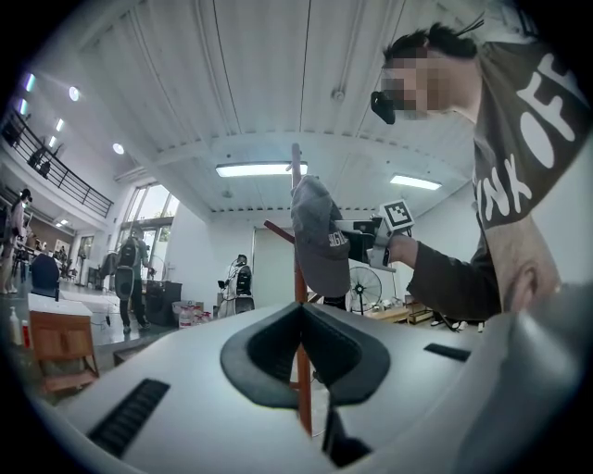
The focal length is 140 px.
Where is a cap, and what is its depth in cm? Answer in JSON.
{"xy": [321, 241], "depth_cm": 25.0}
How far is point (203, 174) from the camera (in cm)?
200.9
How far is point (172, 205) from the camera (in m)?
3.599
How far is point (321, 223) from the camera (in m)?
0.252
